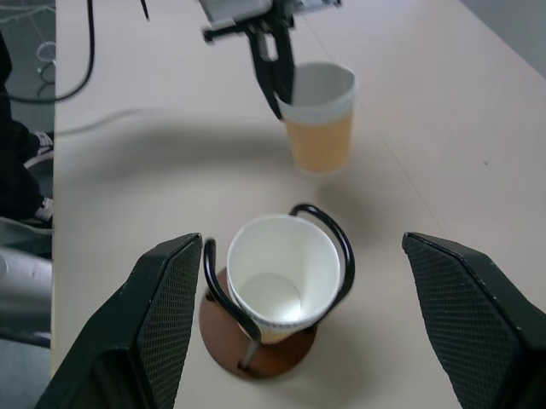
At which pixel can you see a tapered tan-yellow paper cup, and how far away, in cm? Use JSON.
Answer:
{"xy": [320, 118], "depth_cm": 29.0}

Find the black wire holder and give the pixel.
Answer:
(344, 243)

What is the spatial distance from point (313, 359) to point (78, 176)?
0.986ft

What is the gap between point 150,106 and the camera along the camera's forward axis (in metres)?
0.428

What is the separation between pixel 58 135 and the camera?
388 mm

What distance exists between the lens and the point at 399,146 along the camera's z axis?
44.3 cm

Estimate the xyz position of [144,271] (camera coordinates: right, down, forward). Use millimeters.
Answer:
(-27, 15, 74)

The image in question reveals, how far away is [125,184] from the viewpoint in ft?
1.188

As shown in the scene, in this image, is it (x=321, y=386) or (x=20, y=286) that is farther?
(x=20, y=286)

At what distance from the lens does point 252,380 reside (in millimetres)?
269

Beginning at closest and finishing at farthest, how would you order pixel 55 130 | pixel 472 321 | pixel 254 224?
pixel 472 321, pixel 254 224, pixel 55 130

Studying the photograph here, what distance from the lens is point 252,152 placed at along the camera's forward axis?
407 millimetres

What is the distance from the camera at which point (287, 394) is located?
0.267 m

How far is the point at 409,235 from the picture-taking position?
10.1 cm

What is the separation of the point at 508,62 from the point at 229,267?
65.0cm

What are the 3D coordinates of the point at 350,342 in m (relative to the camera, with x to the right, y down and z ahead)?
(0.071, 0.121, 0.293)

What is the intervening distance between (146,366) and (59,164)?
1.235ft

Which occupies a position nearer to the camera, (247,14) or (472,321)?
(472,321)

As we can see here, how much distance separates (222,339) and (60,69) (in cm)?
41.4
